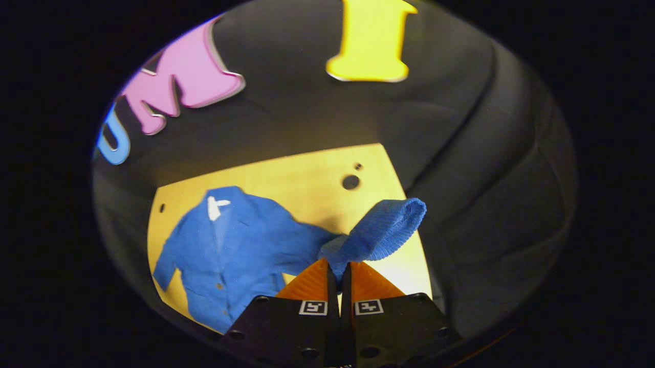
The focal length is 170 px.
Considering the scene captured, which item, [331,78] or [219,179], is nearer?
[331,78]

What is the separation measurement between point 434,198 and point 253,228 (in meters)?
0.785

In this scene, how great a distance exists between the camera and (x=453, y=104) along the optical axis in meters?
0.314

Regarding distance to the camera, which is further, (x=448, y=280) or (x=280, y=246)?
(x=448, y=280)

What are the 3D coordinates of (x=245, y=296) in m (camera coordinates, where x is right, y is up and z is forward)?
(-0.200, -0.295, 0.273)

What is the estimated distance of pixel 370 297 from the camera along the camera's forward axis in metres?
0.072

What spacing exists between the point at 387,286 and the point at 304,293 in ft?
0.170

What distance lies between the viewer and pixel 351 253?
0.400 ft

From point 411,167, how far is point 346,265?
2.311 feet

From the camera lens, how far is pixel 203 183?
475mm

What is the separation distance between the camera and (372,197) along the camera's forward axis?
1.314 ft

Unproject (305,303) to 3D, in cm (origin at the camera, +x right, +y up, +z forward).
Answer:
(-1.2, -6.8, 6.4)

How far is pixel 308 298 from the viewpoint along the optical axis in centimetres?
7.3

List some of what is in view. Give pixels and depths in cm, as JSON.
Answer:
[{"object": "yellow table", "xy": [307, 177], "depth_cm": 44.9}, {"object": "blue button-up garment", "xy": [240, 246], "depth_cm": 34.5}]

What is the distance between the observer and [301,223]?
0.380 metres

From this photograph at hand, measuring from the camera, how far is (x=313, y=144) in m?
0.464

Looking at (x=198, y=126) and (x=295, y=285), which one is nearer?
(x=295, y=285)

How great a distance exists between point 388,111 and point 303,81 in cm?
22.3
